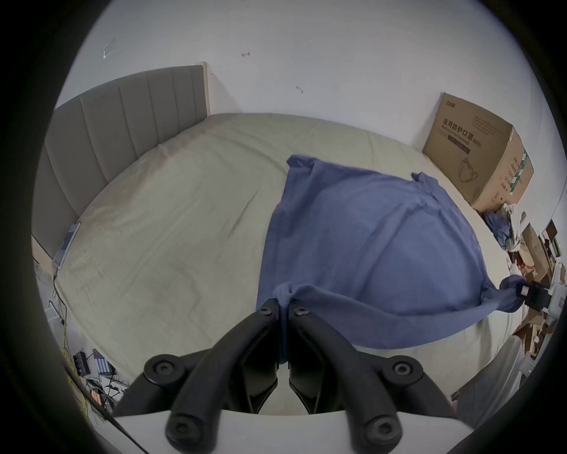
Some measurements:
Q: Please estimate how far the surface at (331, 207) lies from the surface at (308, 334).
A: approx. 26.8 cm
Q: how far away is the surface at (288, 256) from the camera in this shot
A: approx. 23.6 cm
Q: How far does the surface at (331, 207) lie from the point of view of this shot?
A: approx. 30.9 cm
